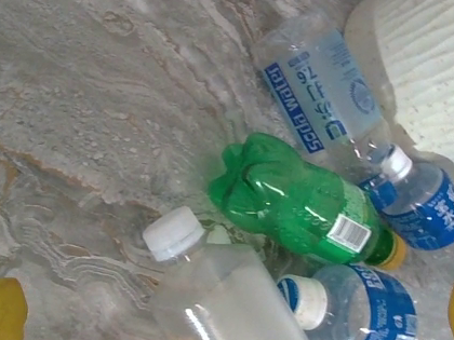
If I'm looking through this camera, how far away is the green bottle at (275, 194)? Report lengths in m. 0.249 m
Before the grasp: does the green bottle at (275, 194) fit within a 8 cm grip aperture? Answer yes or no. Yes
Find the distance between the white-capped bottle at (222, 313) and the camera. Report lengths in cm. 20.7 cm
